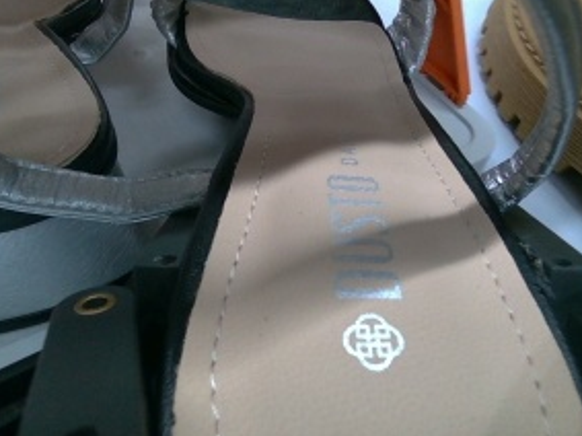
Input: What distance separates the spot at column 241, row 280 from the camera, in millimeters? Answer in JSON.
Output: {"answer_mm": 63}
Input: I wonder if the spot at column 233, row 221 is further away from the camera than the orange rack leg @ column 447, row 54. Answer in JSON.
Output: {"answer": false}
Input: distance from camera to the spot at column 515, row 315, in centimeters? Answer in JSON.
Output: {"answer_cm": 5.9}
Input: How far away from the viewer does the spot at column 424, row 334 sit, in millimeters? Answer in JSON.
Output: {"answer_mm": 56}
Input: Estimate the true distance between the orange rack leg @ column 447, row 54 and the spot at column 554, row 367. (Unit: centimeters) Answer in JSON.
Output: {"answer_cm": 17.6}
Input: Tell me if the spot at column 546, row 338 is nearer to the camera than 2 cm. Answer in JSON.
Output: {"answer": false}
